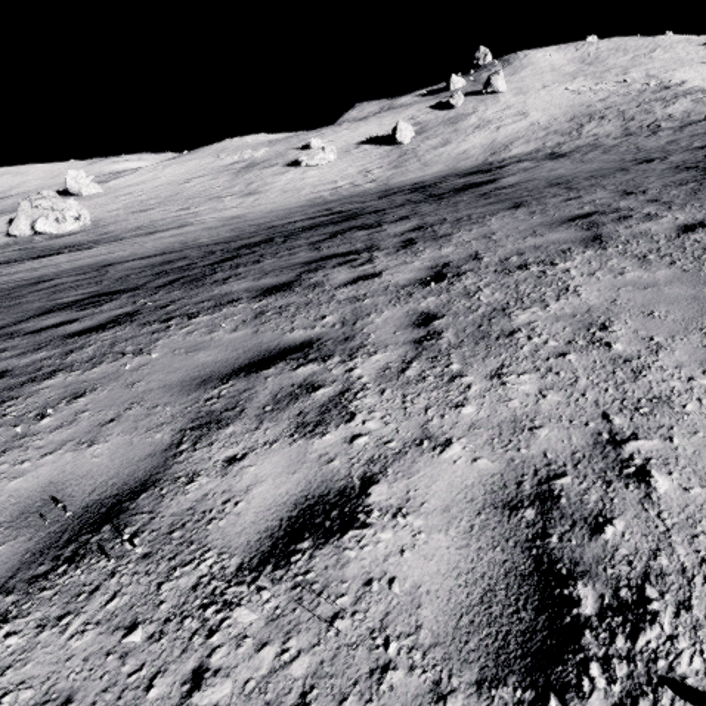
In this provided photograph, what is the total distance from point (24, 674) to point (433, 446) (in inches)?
73.2

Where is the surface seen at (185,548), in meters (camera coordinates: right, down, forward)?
(-0.75, 0.87, 2.28)

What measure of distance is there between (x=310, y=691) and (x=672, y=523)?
4.88 feet

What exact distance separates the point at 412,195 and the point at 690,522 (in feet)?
60.4

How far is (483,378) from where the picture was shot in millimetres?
3085

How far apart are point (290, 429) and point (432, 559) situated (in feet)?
4.27

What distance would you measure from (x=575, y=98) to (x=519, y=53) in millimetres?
35760

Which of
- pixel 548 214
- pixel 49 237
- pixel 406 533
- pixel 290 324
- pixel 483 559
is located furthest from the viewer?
pixel 49 237

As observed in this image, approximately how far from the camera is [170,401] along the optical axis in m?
3.62

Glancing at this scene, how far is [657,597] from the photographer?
1628 millimetres

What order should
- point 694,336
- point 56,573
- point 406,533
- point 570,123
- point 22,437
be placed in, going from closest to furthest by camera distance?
point 406,533, point 56,573, point 694,336, point 22,437, point 570,123

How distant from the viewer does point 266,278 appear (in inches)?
276

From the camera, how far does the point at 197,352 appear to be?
4.47 metres

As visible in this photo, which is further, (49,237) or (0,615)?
(49,237)

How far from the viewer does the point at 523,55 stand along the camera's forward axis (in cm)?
7097

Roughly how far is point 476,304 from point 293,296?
7.85ft

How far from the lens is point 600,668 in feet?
4.88

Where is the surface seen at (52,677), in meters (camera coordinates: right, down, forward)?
(-1.05, 1.13, 1.86)

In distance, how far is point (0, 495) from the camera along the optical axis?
9.60 ft

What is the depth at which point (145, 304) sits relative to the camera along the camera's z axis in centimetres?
680

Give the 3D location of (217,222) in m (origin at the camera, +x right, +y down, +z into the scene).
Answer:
(-7.92, -7.82, 28.17)

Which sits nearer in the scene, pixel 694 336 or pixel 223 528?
pixel 223 528

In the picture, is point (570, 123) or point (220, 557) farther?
point (570, 123)
